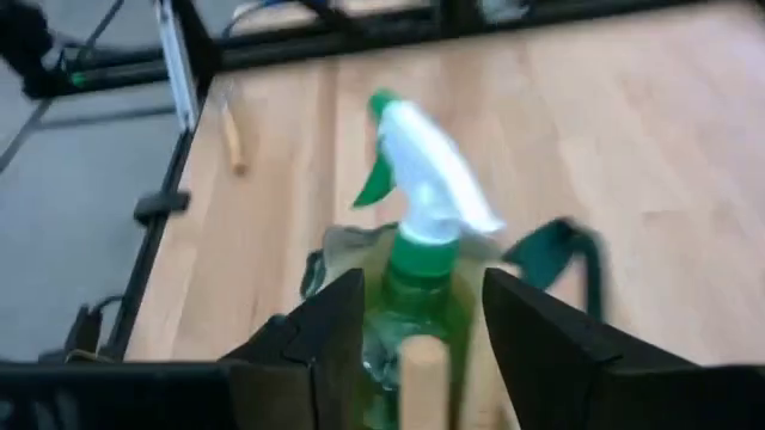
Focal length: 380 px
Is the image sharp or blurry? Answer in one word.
Blurry
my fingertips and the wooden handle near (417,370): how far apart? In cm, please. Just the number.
6.8
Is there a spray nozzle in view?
Yes, a white and green spray nozzle is in view.
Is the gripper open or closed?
The gripper is open, with a gap between its black fingers.
